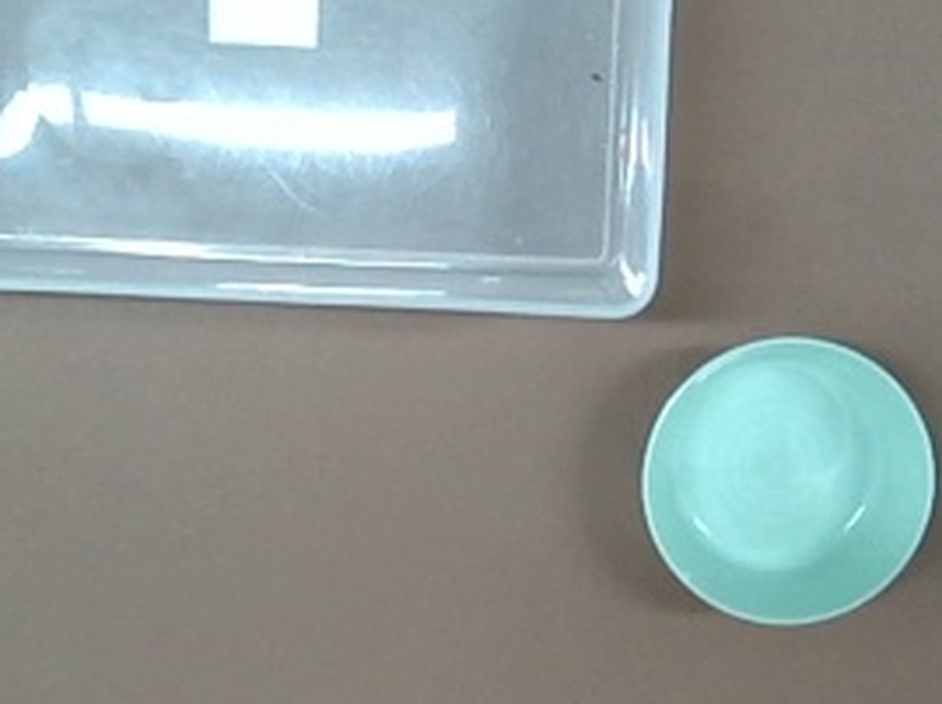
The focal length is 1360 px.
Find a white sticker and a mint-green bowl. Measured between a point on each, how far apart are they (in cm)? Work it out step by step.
White sticker: pixel (264, 1), depth ≈ 56.4 cm
Mint-green bowl: pixel (786, 467), depth ≈ 60.4 cm
Difference in the image plane ≈ 29.5 cm
Depth difference = 60.4 - 56.4 = 4.0 cm
Straight-line distance = sqrt(difference in the image plane^2 + depth difference^2) = sqrt(29.5^2 + 4.0^2) = 29.8 cm
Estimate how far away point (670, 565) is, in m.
0.585
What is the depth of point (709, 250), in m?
0.587
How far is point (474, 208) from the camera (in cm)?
58.0
